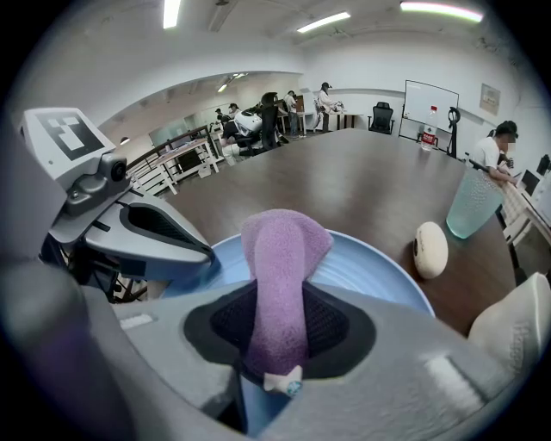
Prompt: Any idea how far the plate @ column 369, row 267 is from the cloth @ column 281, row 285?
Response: 8.4 centimeters.

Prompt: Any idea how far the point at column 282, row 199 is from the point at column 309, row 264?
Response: 15.8 centimeters.

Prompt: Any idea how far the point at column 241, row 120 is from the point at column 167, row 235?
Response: 196.2 centimeters.

